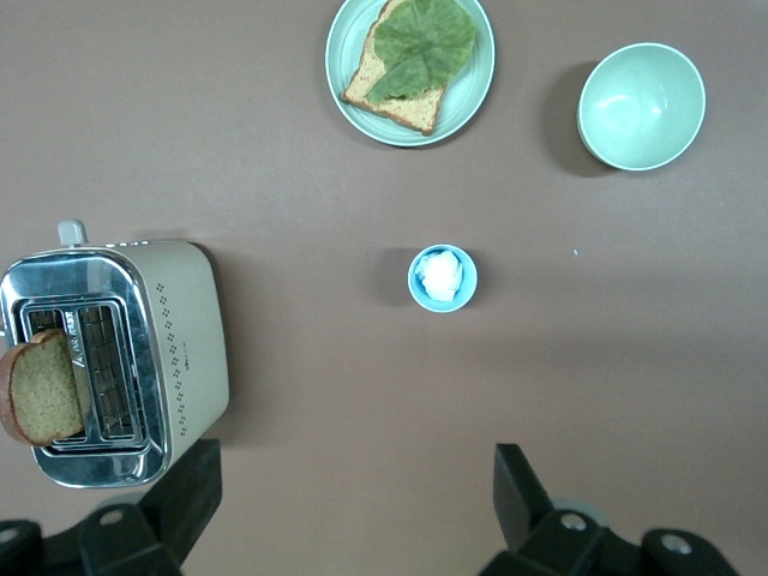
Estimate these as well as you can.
Relative move from jaws to the grey-blue cup @ 443,280?
Right 7.8 cm, up 4.2 cm and forward 41.6 cm.
